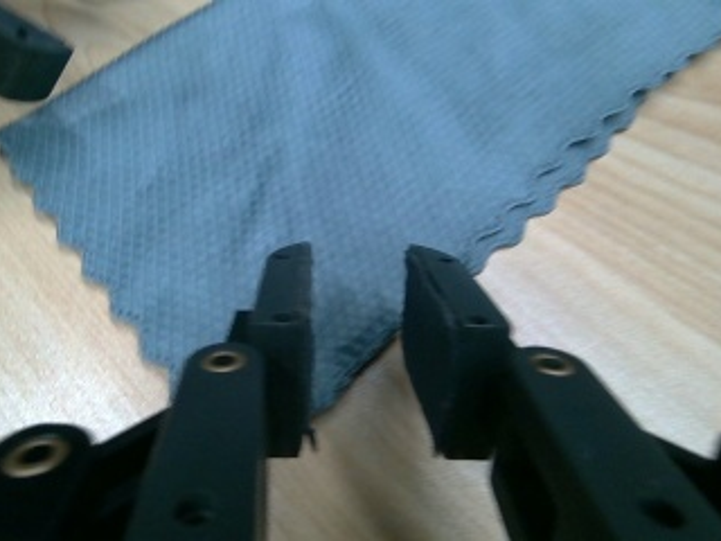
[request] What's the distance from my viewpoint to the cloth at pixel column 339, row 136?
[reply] About 5.5 in.
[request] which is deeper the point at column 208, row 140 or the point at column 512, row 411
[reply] The point at column 208, row 140.
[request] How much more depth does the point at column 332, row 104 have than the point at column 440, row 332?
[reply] About 2.7 in.
